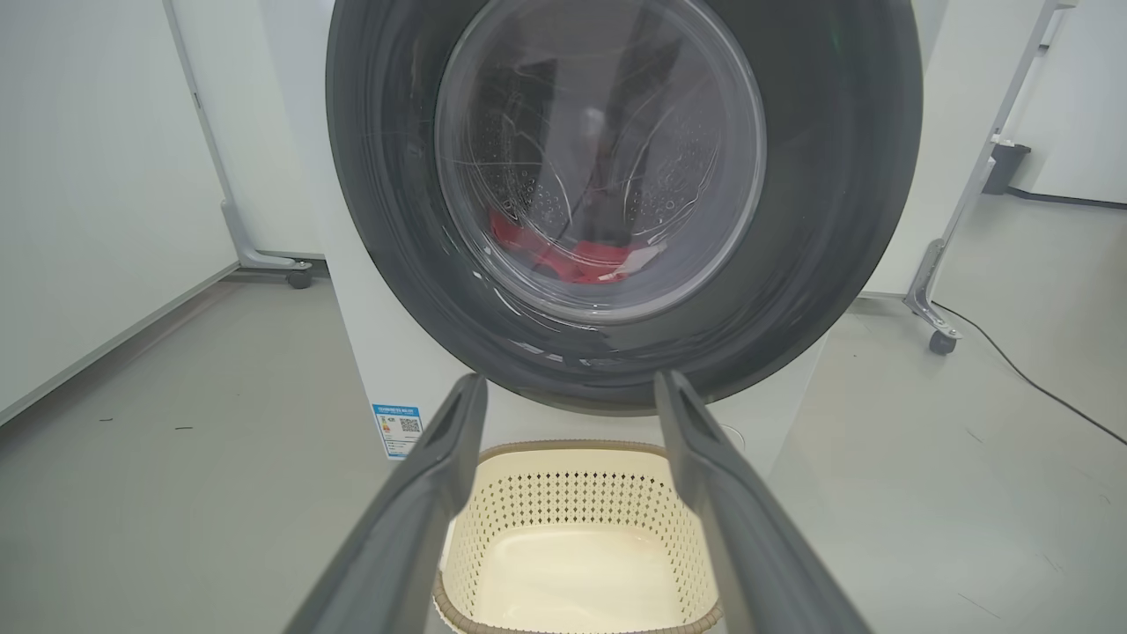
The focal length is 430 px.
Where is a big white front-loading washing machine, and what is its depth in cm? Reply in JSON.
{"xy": [608, 170], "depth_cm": 43.4}
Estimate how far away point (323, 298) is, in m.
1.082
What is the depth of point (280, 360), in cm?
87.2
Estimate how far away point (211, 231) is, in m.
0.989
